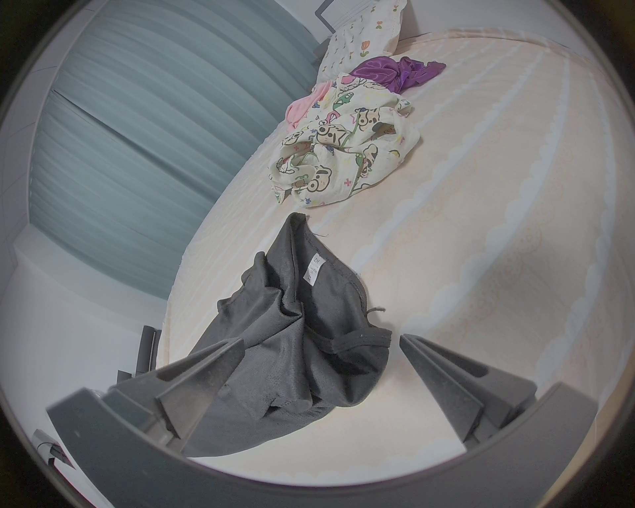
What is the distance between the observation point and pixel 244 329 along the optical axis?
19.8 centimetres

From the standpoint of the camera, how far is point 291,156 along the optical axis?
226 mm

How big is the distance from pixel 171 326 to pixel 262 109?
1.54 meters

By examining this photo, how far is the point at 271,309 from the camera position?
15.7cm

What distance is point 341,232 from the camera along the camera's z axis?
18.2 centimetres

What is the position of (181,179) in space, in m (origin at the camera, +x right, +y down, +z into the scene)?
(-1.182, -0.647, 1.169)

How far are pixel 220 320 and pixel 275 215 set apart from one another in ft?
0.66

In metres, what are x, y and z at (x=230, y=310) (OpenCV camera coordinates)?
(-0.132, 0.086, 0.238)

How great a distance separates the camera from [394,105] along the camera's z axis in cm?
18.1

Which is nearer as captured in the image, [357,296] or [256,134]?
[357,296]

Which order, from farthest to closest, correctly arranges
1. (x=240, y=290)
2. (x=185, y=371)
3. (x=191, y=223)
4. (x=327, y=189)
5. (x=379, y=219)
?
(x=191, y=223)
(x=240, y=290)
(x=327, y=189)
(x=379, y=219)
(x=185, y=371)

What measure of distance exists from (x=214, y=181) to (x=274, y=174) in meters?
1.43

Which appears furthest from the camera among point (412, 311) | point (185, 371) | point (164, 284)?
point (164, 284)

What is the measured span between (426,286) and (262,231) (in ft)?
0.92

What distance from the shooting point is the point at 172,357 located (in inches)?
15.93

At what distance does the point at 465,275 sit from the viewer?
3.61 inches

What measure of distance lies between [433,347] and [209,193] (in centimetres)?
173.5

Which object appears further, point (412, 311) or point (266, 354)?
point (266, 354)

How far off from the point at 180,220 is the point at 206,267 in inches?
54.23

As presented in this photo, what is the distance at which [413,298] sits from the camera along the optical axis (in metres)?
0.11

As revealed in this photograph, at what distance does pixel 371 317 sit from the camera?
0.12m

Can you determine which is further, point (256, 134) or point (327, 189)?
point (256, 134)

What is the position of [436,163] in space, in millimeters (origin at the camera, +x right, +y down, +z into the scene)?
(118, -90, 137)
